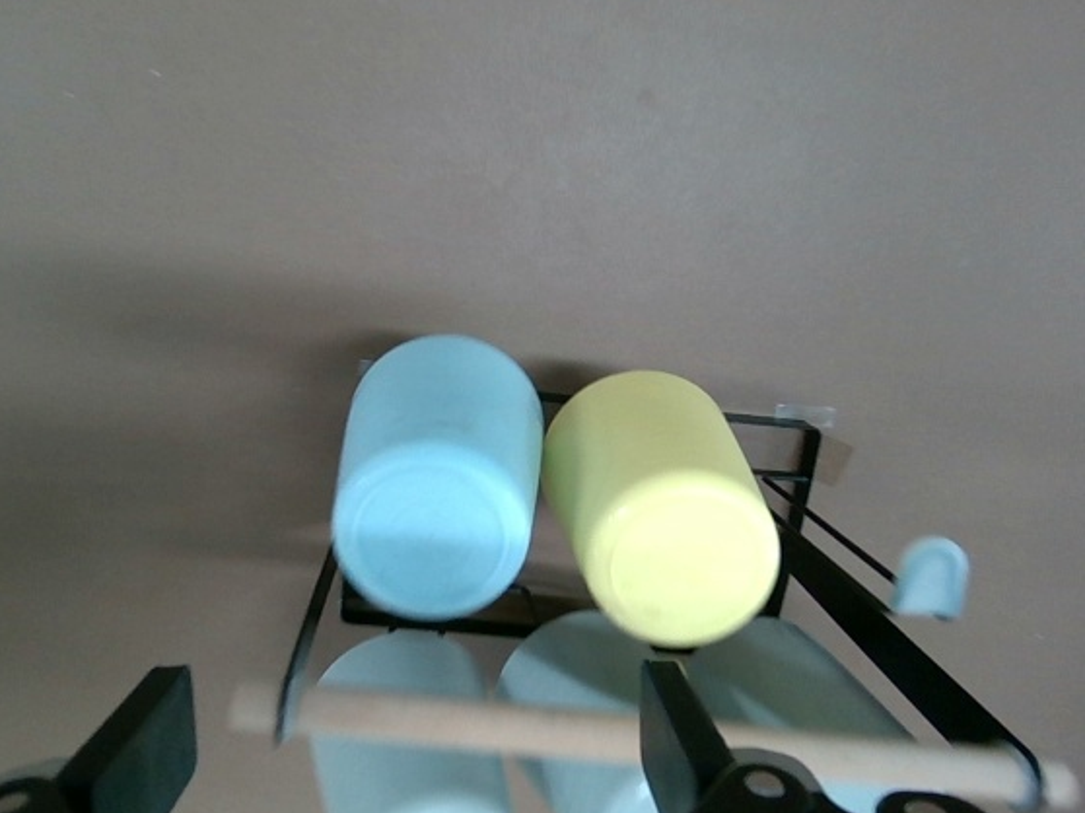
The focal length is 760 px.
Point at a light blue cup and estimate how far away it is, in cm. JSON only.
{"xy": [436, 496], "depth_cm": 21.2}
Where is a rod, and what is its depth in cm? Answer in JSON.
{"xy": [619, 734], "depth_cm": 20.8}
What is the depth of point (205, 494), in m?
0.379
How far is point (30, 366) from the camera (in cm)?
36.0
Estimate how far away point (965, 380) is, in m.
0.381
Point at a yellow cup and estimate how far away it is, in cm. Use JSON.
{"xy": [662, 530], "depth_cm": 21.8}
